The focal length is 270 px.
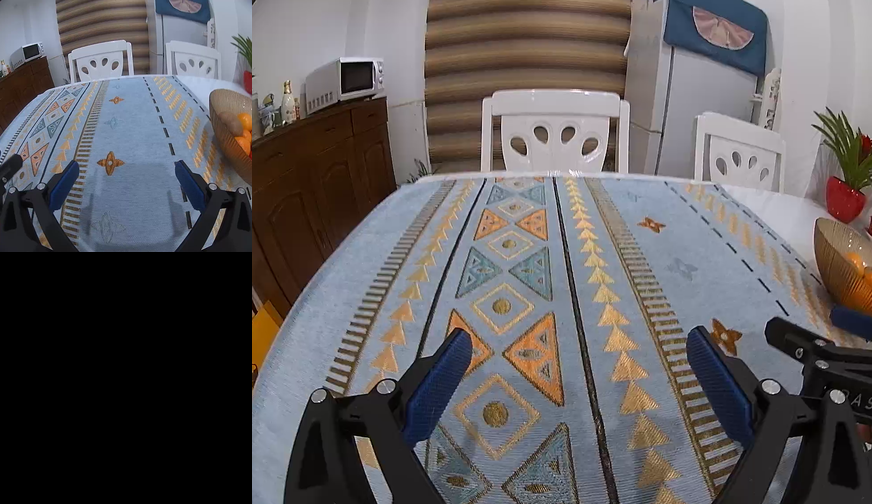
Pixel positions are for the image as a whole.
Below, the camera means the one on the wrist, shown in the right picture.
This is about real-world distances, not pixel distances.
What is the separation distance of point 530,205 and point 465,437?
33.0 centimetres

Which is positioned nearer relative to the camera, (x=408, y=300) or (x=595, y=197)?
(x=408, y=300)

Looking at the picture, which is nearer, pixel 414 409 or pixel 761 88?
pixel 414 409

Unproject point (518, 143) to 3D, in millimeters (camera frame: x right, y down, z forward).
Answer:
(-113, -279, 663)

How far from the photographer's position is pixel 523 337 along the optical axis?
0.685ft

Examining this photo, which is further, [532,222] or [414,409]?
[532,222]

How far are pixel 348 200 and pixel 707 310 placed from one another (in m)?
1.524

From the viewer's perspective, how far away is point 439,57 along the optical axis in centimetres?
129.6

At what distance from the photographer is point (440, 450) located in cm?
12.5

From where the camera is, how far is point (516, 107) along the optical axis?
60.0 centimetres

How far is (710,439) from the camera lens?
0.131m

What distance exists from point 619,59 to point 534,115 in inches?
48.86

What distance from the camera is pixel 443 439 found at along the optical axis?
132mm

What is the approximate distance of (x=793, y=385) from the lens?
15.1 centimetres

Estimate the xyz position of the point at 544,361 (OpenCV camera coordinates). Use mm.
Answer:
(-14, 80, 191)

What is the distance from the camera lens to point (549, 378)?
17.8 cm

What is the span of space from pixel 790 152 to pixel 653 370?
959mm

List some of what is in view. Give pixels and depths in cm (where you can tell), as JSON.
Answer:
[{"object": "wooden sideboard", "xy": [306, 183]}, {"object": "blue patterned tablecloth", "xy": [532, 281], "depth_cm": 26.6}]
